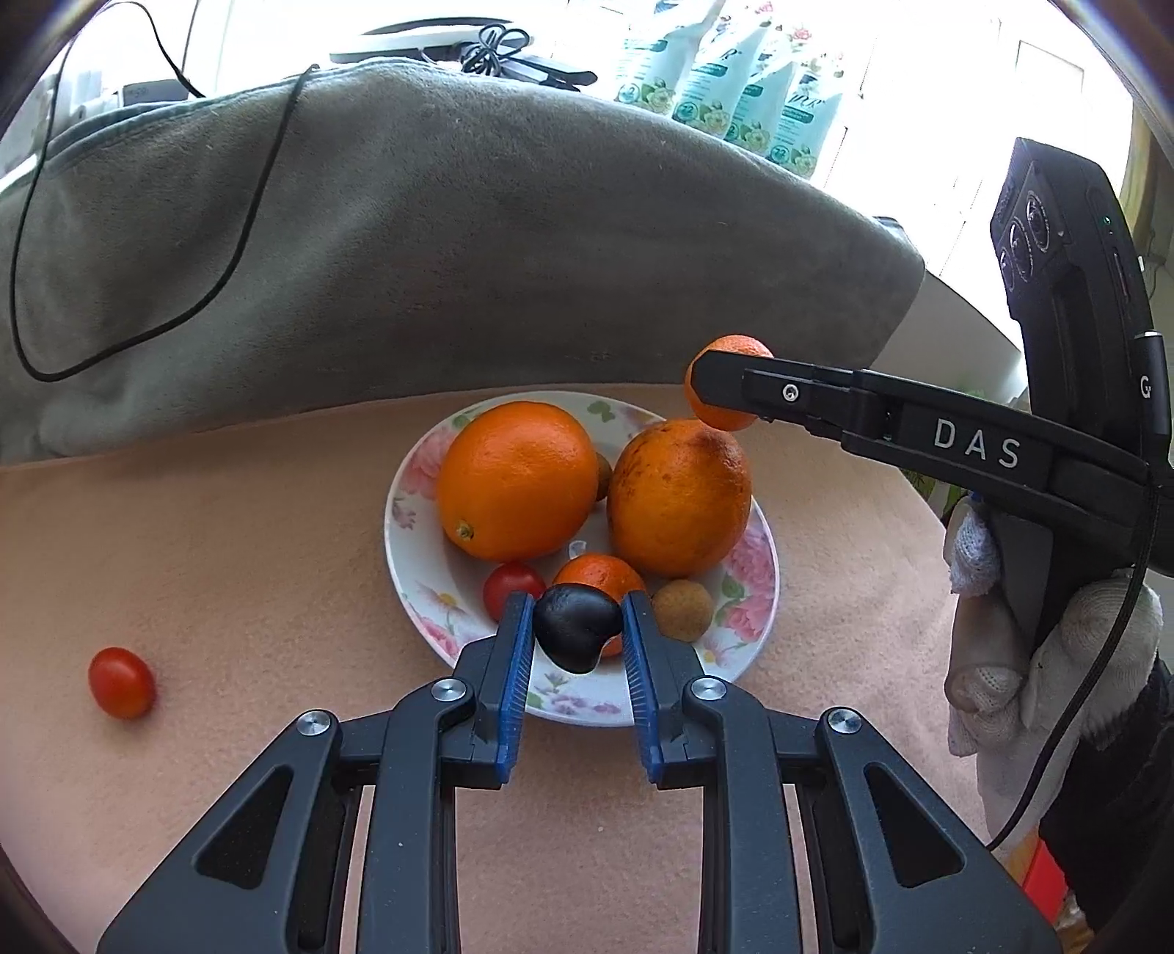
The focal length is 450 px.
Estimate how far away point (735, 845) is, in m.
0.040
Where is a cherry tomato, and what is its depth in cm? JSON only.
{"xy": [511, 577], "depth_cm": 16.9}
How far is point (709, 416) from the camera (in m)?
0.154
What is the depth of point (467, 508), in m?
0.162
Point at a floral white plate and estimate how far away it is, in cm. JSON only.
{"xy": [438, 581], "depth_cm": 16.6}
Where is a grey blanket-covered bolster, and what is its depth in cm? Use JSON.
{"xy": [450, 230], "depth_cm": 16.8}
